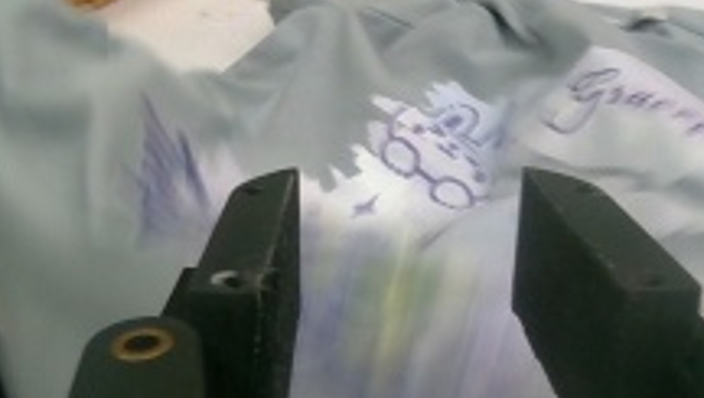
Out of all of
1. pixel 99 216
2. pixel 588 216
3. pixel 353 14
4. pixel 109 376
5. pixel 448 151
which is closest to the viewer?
pixel 109 376

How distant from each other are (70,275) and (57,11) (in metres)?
0.11

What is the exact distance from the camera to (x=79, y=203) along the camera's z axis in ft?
0.84

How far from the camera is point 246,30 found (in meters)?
0.47

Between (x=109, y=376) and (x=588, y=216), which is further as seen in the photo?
(x=588, y=216)

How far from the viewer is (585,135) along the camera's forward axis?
26.3 cm

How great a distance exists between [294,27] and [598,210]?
0.30m

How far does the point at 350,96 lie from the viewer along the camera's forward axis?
335 millimetres

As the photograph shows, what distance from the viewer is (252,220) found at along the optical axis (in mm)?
89

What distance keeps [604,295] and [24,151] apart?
0.24 meters

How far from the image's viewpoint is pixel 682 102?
25.8 cm

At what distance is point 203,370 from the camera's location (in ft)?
0.22

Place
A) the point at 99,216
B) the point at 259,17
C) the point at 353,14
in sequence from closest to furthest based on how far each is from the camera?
the point at 99,216 < the point at 353,14 < the point at 259,17

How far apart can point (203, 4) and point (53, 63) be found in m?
0.25

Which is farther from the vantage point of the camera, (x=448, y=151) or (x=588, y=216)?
(x=448, y=151)

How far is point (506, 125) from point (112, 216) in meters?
0.17

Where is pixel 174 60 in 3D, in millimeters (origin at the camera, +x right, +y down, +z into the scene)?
(-114, -90, 454)

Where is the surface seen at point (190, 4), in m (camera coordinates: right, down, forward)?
(-0.118, -0.142, 0.515)

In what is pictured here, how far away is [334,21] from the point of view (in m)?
0.36

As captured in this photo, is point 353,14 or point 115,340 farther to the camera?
point 353,14

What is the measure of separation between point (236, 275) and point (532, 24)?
0.32 meters

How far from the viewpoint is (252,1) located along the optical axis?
0.50m

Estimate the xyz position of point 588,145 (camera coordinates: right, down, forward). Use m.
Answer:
(0.087, -0.020, 0.260)
